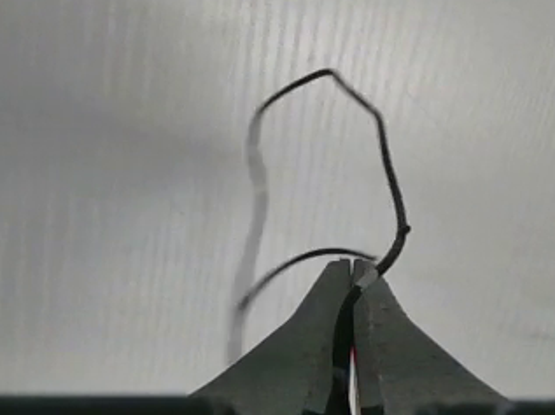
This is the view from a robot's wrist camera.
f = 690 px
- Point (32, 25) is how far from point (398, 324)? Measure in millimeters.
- 135 mm
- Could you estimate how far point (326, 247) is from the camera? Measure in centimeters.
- 22.5 cm
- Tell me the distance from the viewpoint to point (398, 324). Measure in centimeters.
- 10.0 cm
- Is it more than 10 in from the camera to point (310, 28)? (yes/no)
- No
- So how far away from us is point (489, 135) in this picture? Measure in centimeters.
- 22.5 cm
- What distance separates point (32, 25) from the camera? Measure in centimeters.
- 18.5 cm
